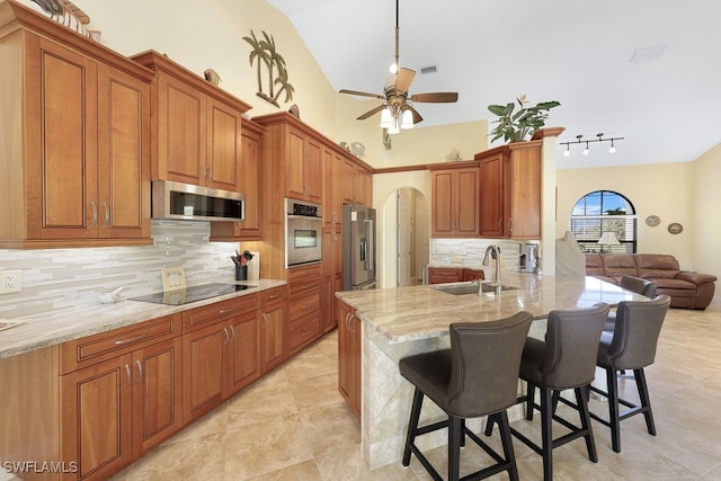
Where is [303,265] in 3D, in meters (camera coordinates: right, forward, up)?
(-0.63, 3.43, -0.27)

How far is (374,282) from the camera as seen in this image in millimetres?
5238

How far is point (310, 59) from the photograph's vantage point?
4527 mm

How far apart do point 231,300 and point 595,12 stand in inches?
188

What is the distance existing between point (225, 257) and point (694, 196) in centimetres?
939

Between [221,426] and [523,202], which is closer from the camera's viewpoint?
[221,426]

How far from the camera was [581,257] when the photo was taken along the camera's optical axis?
4.25 meters

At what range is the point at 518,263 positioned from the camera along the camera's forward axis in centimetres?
439

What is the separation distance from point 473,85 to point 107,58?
449 cm

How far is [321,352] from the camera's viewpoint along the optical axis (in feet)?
11.8

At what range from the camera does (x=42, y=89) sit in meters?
1.54

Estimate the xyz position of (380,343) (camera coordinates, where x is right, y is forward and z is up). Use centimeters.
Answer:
(12, 182, -60)

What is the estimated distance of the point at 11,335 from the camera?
1425 mm

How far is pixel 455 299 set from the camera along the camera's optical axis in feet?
7.09

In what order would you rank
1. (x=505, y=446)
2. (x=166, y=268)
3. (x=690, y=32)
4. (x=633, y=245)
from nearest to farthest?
1. (x=505, y=446)
2. (x=166, y=268)
3. (x=690, y=32)
4. (x=633, y=245)

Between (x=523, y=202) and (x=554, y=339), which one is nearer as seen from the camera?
(x=554, y=339)

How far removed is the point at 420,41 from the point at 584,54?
213 cm

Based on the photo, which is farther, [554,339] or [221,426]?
[221,426]

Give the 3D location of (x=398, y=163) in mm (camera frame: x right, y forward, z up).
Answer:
(735, 6059, 1493)

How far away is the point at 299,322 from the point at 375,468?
1789 mm

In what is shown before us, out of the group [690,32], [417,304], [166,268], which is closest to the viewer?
[417,304]

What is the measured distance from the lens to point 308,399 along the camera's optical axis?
8.47ft

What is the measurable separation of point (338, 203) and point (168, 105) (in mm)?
2404
